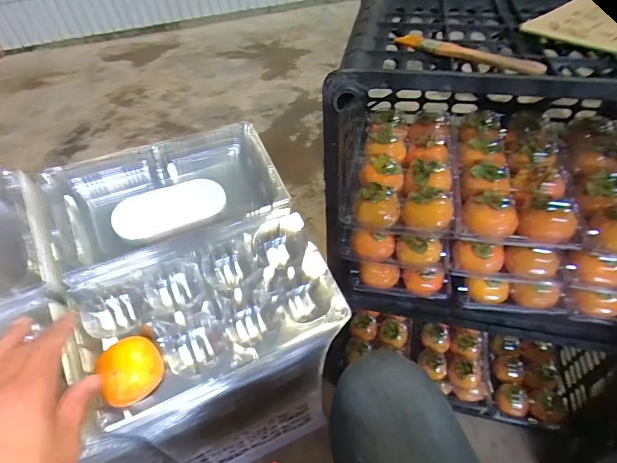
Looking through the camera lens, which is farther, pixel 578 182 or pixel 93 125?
pixel 93 125

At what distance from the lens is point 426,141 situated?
1.697 feet

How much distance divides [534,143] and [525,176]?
58 mm

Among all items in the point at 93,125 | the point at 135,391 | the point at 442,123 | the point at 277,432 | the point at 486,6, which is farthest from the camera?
the point at 93,125

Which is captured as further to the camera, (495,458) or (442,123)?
(495,458)

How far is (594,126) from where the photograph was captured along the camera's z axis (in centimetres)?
55.4

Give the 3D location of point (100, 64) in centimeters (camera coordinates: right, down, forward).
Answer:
(-112.2, -90.1, 201.9)

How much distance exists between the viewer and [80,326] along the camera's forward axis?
364mm

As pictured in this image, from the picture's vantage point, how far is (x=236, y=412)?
55.8cm

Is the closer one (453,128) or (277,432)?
(453,128)

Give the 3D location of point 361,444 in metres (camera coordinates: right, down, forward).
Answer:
(0.054, 0.217, 0.381)

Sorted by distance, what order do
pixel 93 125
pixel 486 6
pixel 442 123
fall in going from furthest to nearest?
pixel 93 125
pixel 442 123
pixel 486 6

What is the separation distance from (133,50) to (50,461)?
2441 millimetres

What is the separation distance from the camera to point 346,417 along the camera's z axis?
40.1 centimetres

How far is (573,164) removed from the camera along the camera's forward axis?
0.49m

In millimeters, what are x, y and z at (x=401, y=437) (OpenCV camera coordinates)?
(90, 200, 362)

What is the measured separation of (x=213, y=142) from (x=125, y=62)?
198.8cm

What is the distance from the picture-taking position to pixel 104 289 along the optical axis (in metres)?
0.38

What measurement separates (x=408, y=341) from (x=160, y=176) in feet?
1.91

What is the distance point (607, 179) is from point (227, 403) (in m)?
0.56

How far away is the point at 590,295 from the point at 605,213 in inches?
4.69

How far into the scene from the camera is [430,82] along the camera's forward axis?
32.0 cm

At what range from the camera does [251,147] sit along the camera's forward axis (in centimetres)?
49.9
